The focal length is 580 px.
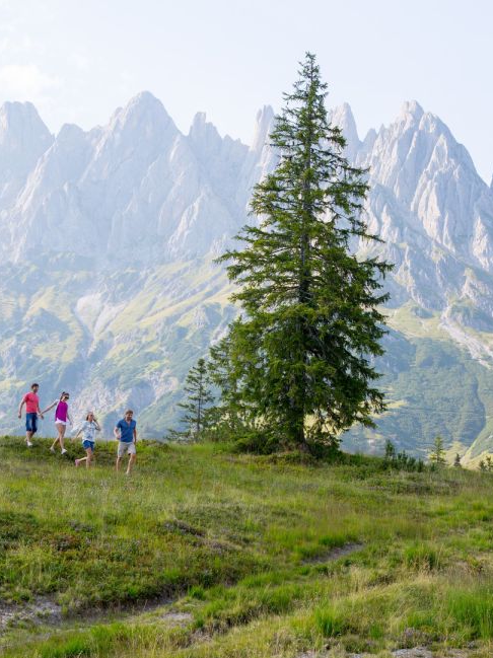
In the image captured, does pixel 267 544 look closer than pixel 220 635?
No

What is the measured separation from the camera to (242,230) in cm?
3149

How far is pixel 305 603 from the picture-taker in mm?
10411

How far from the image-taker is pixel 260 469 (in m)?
25.7

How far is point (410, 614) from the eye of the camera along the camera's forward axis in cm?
885

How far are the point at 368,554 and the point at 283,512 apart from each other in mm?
4100

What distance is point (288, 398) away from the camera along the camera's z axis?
28.3m

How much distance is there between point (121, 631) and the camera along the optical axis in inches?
361

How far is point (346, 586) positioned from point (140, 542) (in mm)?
4874

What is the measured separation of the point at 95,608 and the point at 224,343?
3781 cm

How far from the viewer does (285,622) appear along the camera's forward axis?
8.94m

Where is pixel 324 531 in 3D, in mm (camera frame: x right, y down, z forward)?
(2137, 5586, 16177)

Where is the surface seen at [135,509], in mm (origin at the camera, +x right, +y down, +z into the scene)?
(-3044, 4940, 15953)

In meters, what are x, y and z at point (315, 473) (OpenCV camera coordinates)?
(3.01, 6.29, 25.46)

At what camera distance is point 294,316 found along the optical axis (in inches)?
1107

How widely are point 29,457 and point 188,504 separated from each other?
9.28 metres

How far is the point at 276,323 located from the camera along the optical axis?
97.3 ft

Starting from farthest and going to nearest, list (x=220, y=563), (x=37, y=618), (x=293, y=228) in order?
(x=293, y=228)
(x=220, y=563)
(x=37, y=618)

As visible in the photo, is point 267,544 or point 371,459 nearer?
point 267,544

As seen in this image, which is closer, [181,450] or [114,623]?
[114,623]

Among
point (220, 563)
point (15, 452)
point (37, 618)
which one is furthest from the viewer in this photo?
point (15, 452)

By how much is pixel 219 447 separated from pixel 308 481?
7.49 meters

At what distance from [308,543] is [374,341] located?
49.0 feet
